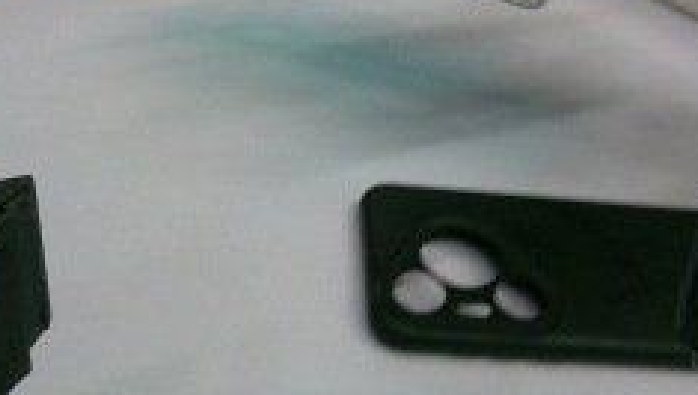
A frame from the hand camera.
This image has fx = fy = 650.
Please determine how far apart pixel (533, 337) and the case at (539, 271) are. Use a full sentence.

From pixel (533, 337) to the case at (539, 271) it is 29 millimeters.

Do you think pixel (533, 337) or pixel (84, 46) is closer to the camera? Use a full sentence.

Between pixel (533, 337) and pixel (84, 46), the one closer to the camera is pixel (533, 337).

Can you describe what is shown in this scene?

A dark phone case with several camera cutouts lies on a pale, whitish surface. Part of a dark object, probably a gripper finger, shows at the left edge, and another dark shape touches the right edge. The upper part of the surface has a blurry teal and grey streak.

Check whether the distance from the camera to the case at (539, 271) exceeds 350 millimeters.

No

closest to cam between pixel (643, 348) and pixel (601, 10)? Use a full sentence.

Depth-wise, of pixel (643, 348) and pixel (601, 10), the nearer is pixel (643, 348).

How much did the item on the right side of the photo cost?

The photo doesn't show a price, so its cost can't be told.

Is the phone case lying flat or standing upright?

It is lying flat.

